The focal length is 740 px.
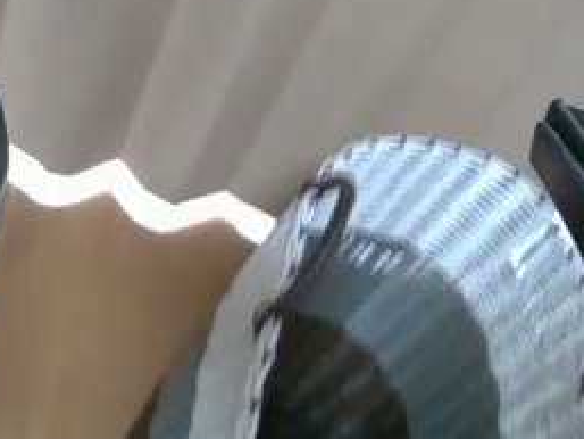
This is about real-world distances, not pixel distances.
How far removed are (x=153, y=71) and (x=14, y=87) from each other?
177mm

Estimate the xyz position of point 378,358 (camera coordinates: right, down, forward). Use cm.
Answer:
(9.9, 16.0, 88.7)

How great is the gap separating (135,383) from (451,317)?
0.367 metres

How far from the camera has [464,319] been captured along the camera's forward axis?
806 mm

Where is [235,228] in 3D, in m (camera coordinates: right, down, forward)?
(-0.082, 0.012, 1.058)

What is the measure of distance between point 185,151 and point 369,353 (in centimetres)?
36.5

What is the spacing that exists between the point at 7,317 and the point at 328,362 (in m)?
0.374

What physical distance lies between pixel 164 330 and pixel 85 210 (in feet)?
0.615

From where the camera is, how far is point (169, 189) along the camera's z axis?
3.343 feet

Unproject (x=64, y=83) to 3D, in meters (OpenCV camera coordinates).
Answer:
(-0.290, -0.174, 0.911)

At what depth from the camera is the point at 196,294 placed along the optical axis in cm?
97.5

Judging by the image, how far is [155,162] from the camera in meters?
1.007

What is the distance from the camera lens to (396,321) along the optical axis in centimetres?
86.4

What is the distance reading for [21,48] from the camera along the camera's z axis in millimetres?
855

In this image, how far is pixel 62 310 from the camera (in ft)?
2.822

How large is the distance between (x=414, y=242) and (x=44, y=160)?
1.626ft

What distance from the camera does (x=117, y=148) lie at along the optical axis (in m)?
0.988

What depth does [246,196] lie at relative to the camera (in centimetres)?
107.0
